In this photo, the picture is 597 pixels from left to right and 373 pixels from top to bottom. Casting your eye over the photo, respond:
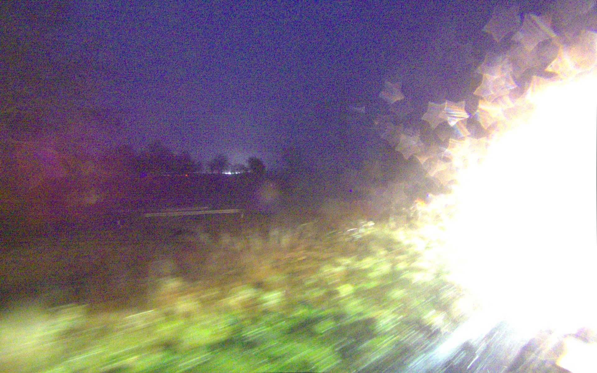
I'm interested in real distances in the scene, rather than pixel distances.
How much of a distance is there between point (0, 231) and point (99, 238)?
5.12 metres

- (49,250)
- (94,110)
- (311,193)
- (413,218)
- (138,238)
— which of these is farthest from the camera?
(311,193)

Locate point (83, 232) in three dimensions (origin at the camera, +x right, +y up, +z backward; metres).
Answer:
(-16.17, -3.64, -23.70)

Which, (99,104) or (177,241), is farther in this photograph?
(177,241)

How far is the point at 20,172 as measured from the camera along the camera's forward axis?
25.6 meters

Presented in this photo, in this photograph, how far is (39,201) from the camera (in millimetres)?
22793

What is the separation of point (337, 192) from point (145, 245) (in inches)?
2153

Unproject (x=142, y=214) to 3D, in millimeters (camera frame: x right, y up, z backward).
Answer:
(-14798, -3013, -30133)

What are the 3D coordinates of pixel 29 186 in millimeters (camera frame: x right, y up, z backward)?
(-18958, -209, -22088)

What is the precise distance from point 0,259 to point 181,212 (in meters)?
15.4

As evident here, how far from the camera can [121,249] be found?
2092 cm

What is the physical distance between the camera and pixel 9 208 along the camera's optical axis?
20435 mm

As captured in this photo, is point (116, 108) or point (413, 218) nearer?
point (413, 218)

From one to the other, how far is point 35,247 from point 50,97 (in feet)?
29.2

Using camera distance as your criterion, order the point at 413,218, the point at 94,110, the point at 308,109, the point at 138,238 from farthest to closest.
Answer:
the point at 138,238 > the point at 94,110 > the point at 413,218 > the point at 308,109

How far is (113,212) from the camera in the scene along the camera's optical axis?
121 ft

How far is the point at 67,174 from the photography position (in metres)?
19.2

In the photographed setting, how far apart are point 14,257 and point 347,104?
21.1 meters

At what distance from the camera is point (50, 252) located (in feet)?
57.5

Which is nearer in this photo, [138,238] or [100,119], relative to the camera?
[100,119]

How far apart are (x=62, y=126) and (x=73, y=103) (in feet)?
13.1

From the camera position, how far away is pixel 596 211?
24.5ft

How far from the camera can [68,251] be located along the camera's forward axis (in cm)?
1812
